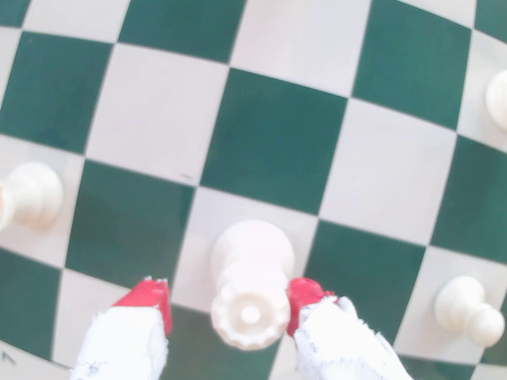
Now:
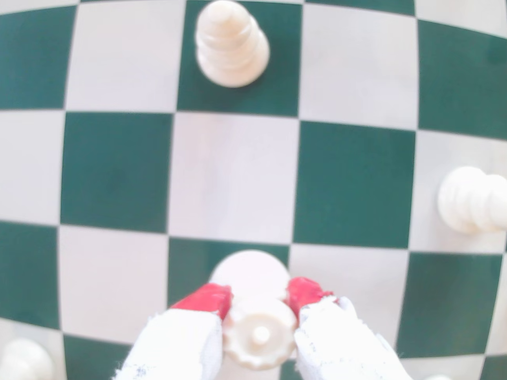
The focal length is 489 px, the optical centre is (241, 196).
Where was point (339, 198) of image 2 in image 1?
[399, 66]
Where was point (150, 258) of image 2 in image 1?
[205, 85]
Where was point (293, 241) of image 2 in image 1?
[352, 94]
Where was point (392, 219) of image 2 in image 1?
[444, 98]
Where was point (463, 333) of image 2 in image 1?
[497, 235]
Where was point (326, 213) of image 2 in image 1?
[386, 76]
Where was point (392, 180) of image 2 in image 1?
[448, 64]
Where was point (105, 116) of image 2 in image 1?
out of view
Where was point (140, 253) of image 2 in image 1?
[196, 79]
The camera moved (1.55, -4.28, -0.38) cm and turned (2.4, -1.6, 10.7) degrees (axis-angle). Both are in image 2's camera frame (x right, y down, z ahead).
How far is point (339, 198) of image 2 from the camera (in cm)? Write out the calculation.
Same point in image 1: (399, 66)
Lens distortion: too large to triangulate
Depth by eye: about 13.9 cm
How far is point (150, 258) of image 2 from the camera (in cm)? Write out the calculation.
Same point in image 1: (205, 85)
Lens distortion: small
Corrected for the turn = (205, 85) rotated by (-2.4, 1.6, -10.7) degrees = (201, 114)
Disparity in y = 114 - 258 = -144 px
Pixels from centre = 114 - 196 = -82 px
Depth = (focal length * move down - pixels from centre * move ahead) / disparity = (489 * (-4.28) - (-82) * (-0.38)) / (-144) = (-2092.92 - 31.16) / (-144) = -2124.08 / (-144) = 14.8 cm
